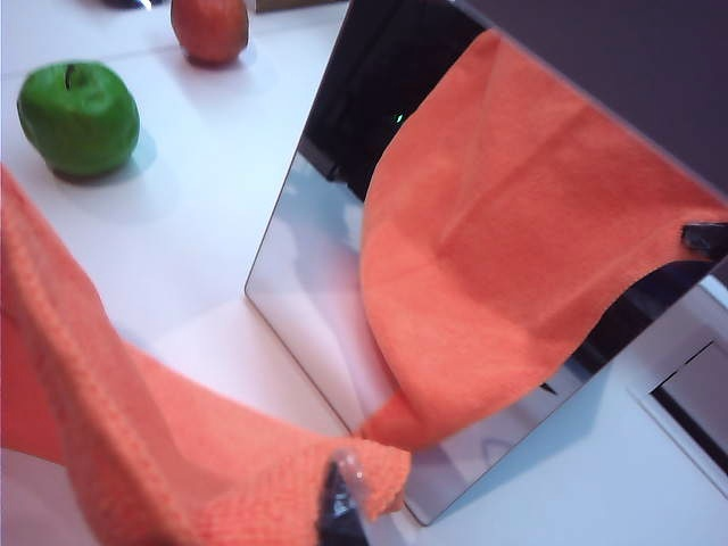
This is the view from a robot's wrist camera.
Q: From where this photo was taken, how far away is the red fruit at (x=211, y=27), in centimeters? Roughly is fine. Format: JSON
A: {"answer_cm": 48}
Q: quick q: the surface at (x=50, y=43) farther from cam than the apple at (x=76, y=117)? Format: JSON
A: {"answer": true}
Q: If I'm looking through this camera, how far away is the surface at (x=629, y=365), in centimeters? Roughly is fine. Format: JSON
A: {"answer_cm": 40}
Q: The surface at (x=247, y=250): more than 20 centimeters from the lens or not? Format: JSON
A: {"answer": true}
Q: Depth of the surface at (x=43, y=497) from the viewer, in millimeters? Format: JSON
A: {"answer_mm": 269}
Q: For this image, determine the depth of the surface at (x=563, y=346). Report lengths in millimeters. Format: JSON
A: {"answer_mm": 208}
